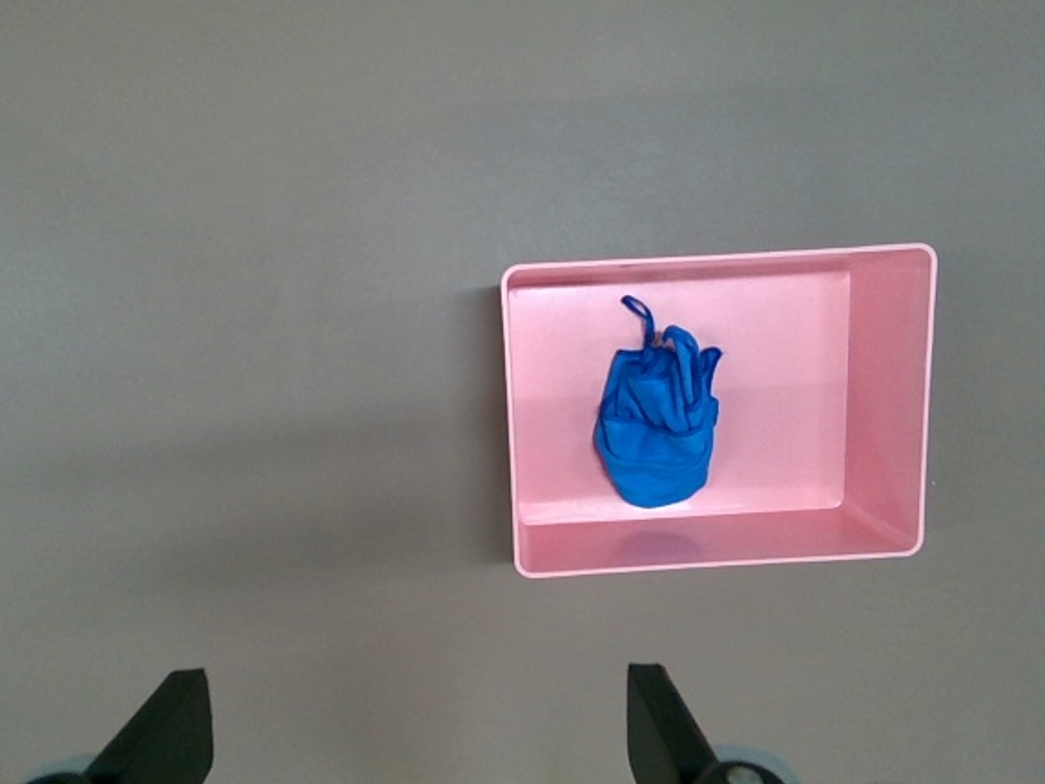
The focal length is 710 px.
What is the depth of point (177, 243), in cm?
61.0
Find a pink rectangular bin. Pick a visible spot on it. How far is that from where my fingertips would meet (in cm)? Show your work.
Where the fingertips would meet: at (419, 679), depth ~ 16.4 cm
Pink rectangular bin: at (823, 329), depth ~ 61.9 cm
Forward = object depth - fingertip depth = 61.9 - 16.4 = 45.5 cm
Right of the fingertips ~ 32.6 cm
Down from the fingertips ~ -14.2 cm
Distance = sqrt(forward**2 + right**2 + down**2) = sqrt(45.5**2 + 32.6**2 + (-14.2)**2) = 57.7 cm
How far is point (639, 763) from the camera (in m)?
0.140
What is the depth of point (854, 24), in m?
0.578
